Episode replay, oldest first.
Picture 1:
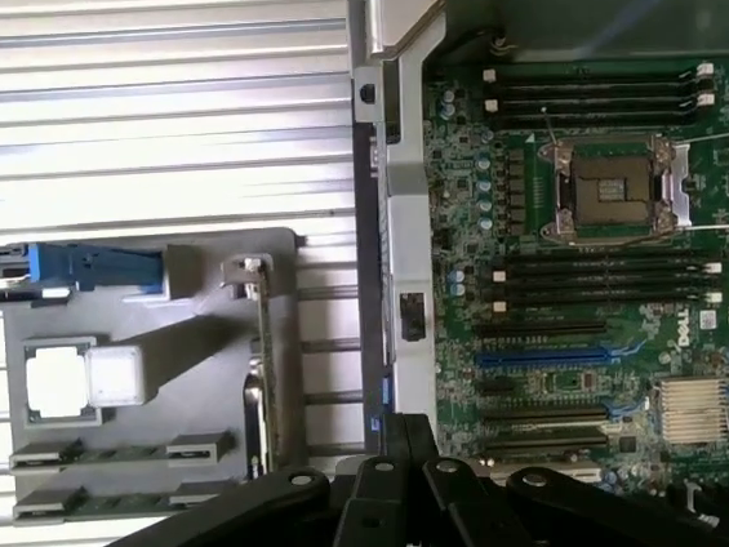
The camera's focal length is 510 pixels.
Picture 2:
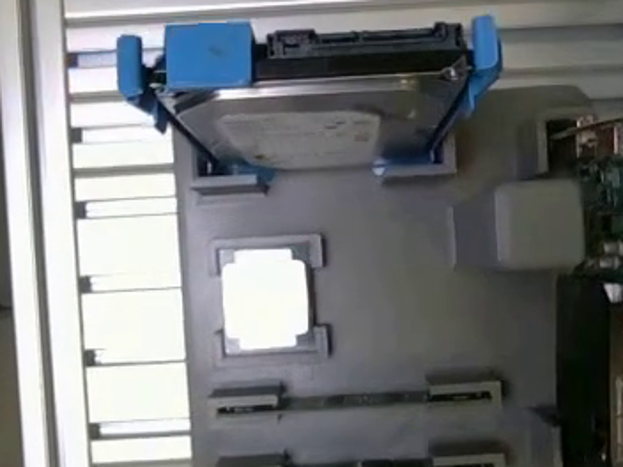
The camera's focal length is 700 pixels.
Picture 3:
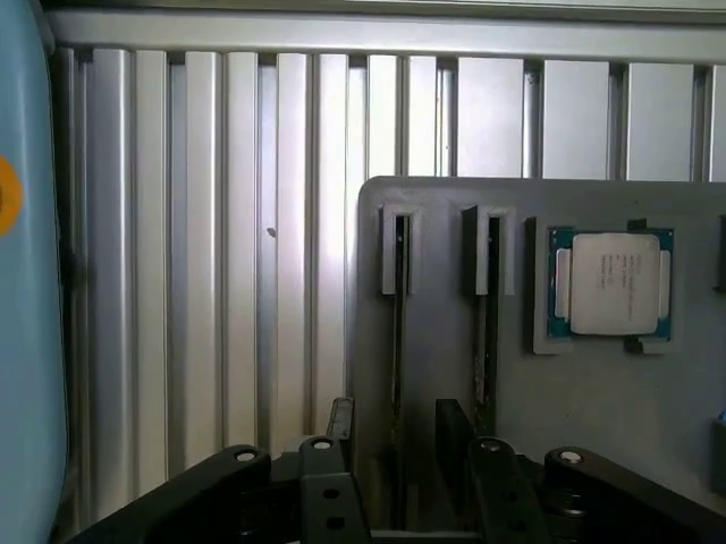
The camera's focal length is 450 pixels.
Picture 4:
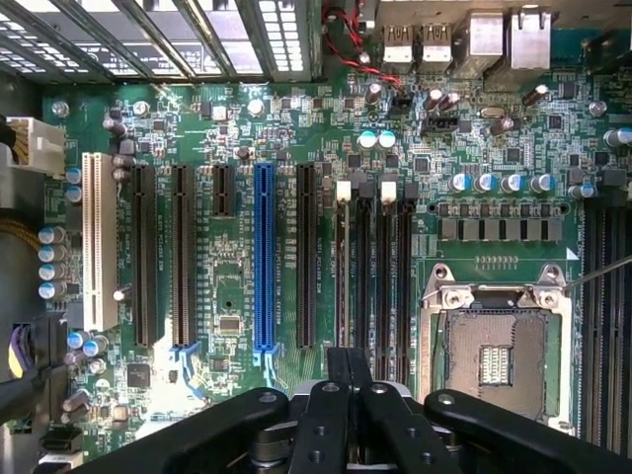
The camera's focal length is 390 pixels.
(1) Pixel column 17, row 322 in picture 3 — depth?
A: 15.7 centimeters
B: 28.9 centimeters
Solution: A
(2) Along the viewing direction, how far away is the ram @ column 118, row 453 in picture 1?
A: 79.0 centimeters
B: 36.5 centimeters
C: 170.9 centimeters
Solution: B
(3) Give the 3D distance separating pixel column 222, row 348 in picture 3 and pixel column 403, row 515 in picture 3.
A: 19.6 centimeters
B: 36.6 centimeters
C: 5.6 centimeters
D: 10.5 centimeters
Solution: D
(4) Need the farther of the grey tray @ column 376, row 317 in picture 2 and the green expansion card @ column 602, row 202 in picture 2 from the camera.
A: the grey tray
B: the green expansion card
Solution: A
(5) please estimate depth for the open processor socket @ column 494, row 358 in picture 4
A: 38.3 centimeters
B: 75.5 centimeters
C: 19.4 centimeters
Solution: C
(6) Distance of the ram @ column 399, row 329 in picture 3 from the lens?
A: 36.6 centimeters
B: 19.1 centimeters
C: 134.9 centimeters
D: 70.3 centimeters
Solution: B
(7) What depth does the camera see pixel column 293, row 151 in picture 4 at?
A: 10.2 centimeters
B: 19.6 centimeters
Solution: B
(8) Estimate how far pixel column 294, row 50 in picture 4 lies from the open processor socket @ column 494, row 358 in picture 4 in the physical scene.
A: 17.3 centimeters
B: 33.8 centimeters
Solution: A
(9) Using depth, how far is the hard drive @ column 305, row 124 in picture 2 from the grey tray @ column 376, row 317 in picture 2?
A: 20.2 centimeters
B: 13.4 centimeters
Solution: B
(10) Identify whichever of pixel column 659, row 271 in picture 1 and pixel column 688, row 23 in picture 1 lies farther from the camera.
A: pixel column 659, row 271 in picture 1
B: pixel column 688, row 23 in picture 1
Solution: A
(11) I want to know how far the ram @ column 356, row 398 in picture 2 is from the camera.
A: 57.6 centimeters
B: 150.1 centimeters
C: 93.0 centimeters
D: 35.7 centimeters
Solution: D
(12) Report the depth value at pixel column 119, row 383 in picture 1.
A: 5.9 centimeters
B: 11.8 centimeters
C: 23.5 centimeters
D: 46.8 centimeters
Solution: C
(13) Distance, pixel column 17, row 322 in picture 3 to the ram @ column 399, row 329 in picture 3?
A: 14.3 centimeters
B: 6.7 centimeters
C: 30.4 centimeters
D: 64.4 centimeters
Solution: A
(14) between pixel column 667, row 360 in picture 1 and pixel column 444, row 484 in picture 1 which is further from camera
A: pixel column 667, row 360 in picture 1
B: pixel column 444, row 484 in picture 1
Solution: A
